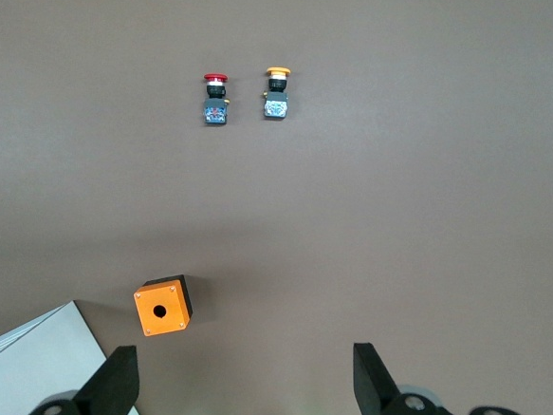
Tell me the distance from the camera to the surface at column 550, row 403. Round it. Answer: 71 cm
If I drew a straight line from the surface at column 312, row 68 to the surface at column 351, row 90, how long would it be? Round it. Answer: 7 cm
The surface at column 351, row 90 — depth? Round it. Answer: 62 cm
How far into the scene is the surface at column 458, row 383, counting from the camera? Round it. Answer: 70 cm
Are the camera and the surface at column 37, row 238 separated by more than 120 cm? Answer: No
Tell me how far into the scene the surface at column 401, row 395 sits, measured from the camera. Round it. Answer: 11 cm
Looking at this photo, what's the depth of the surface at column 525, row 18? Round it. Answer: 62 cm
